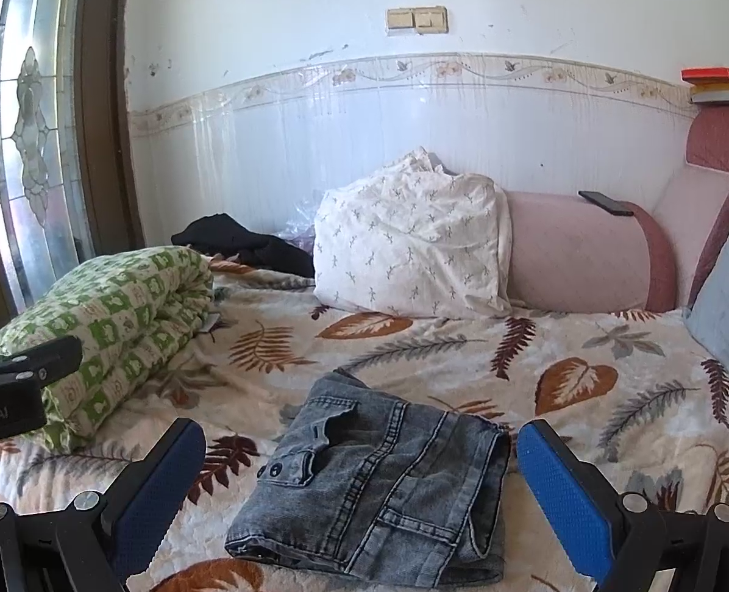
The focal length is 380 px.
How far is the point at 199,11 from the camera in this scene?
0.94 meters

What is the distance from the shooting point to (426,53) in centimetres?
85.8

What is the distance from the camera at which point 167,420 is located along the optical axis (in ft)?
1.29

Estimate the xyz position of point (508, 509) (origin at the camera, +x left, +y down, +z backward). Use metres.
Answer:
(-0.134, 0.195, -0.285)

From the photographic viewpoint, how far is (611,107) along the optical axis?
2.514 feet

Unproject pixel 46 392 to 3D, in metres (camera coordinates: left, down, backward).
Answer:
(0.358, 0.104, -0.296)

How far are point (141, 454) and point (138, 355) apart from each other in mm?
179

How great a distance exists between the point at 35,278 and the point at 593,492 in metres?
1.28

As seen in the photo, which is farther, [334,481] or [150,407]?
[150,407]

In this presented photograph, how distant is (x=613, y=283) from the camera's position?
66.7 centimetres

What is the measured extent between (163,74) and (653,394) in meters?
1.64

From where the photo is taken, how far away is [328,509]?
0.24 meters

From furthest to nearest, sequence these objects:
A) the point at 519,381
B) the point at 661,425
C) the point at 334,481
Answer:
the point at 519,381 > the point at 661,425 > the point at 334,481

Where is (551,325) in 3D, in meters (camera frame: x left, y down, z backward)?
(-0.348, 0.053, -0.633)

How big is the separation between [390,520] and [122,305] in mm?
433

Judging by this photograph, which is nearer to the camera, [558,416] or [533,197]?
[558,416]

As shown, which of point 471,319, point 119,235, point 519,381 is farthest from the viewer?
point 119,235

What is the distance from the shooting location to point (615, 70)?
2.360 feet

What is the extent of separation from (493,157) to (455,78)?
24.3cm

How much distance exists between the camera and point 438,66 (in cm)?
86.5

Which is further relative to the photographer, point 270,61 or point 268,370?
point 270,61

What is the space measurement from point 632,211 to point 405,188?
0.57 m

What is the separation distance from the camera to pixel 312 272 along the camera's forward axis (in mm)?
831
